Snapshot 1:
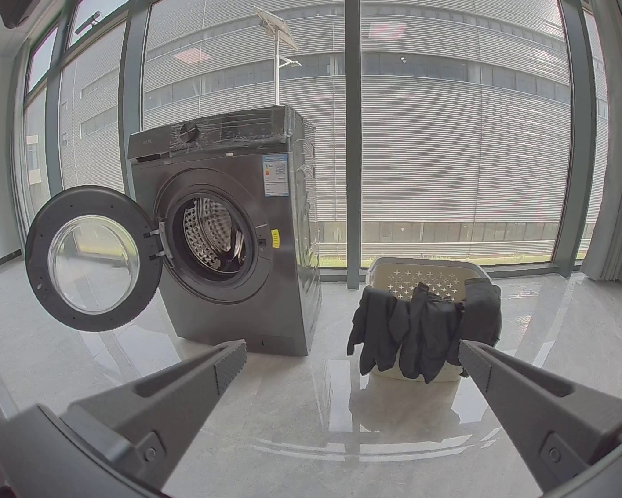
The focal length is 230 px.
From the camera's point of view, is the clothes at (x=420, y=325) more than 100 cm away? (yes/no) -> no
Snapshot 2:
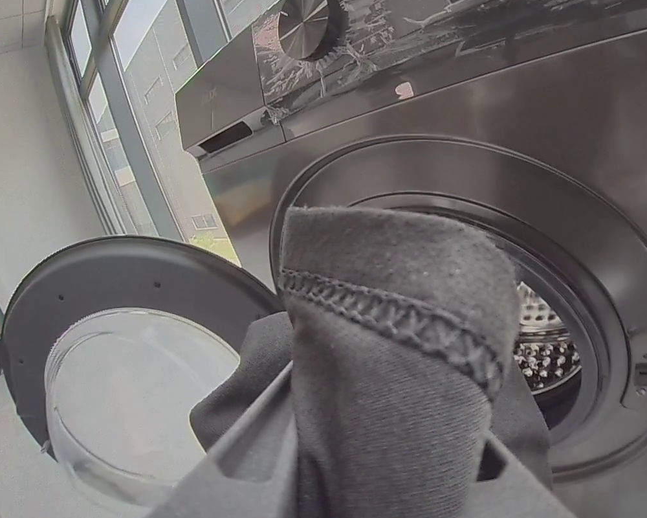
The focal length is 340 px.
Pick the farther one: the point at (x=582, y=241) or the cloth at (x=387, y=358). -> the point at (x=582, y=241)
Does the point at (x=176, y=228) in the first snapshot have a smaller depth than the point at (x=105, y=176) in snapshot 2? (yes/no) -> yes
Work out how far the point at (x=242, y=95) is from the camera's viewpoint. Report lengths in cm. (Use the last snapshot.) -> approximately 30.6 cm
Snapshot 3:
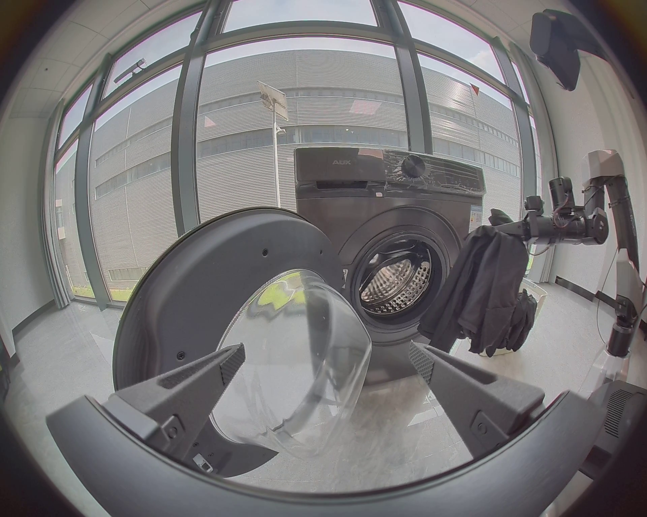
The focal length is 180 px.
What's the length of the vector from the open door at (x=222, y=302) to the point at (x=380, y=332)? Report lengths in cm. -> approximately 51.6 cm
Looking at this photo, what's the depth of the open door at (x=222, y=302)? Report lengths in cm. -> approximately 14.7 cm
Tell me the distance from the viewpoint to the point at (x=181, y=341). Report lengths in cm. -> approximately 10.9 cm
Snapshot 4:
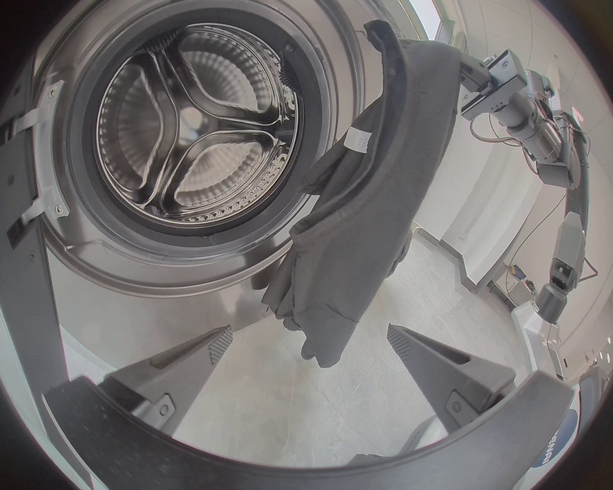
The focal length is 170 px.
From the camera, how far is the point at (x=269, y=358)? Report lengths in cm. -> approximately 39.7 cm
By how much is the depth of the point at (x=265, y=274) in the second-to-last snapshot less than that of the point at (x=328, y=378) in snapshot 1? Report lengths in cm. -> 54.6 cm
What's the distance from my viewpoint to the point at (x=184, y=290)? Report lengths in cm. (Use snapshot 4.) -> approximately 21.8 cm
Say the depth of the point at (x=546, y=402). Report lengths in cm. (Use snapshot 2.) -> approximately 34.9 cm
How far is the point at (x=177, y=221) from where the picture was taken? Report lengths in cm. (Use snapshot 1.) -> approximately 74.6 cm
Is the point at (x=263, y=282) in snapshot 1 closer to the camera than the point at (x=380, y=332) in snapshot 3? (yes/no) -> no
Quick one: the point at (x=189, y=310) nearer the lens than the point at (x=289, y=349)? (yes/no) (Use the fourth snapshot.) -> yes
